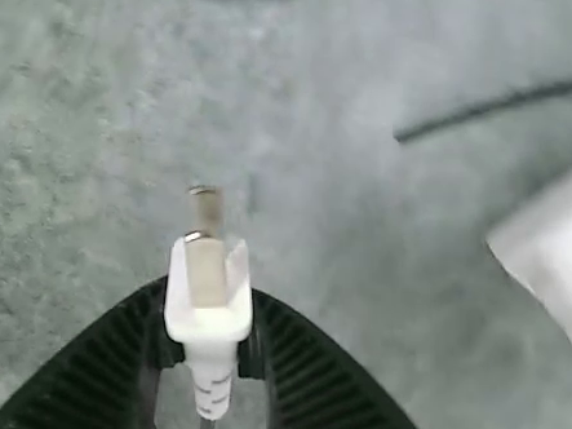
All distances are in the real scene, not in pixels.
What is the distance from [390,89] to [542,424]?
0.18 m

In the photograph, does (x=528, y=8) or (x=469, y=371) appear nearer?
(x=528, y=8)

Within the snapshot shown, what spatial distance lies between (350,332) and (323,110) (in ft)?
0.33

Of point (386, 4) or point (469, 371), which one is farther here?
point (469, 371)

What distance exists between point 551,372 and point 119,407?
23.6 cm

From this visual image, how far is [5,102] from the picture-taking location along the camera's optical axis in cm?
19.5

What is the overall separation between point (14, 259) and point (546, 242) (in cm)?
19.8

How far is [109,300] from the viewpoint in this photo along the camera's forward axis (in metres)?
0.23

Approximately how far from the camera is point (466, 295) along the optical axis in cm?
24.6

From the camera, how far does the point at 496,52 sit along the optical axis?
200 millimetres

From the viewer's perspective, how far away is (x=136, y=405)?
0.289 ft

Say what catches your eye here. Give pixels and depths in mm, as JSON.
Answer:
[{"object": "plug", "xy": [207, 277], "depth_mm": 109}]

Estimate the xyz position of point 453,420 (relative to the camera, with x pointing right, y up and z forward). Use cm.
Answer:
(7.8, -9.6, 27.9)

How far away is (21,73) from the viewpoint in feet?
0.63

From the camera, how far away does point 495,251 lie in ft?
0.74

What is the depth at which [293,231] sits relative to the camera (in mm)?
227

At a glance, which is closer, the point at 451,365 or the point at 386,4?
the point at 386,4

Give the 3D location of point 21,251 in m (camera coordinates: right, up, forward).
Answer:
(-0.103, -0.014, 0.221)
